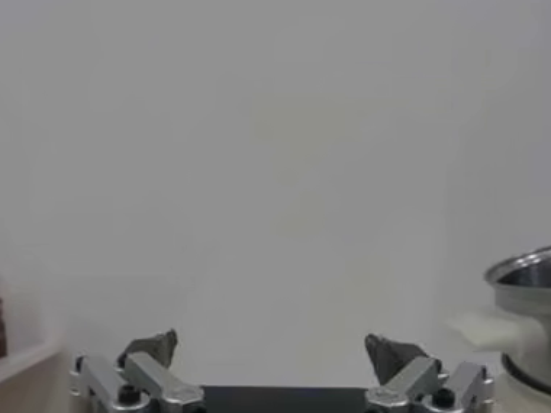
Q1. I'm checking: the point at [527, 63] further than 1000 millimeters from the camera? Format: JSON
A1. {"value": false}

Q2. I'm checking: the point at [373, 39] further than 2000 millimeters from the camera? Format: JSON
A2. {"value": false}

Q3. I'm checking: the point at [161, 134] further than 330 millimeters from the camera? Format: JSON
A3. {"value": true}

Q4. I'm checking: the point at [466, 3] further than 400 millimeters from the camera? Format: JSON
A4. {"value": true}

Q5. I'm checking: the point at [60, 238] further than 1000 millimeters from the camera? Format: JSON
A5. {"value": false}

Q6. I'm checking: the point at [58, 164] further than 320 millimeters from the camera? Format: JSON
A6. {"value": true}

